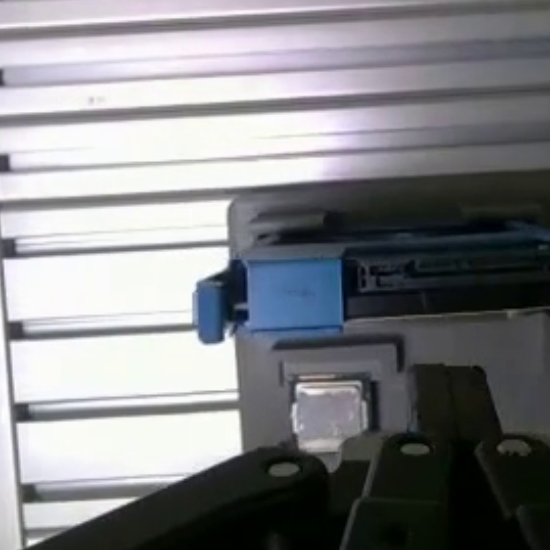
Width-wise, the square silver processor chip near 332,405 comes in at 3.5 centimetres.
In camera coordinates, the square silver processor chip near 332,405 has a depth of 36.4 centimetres.
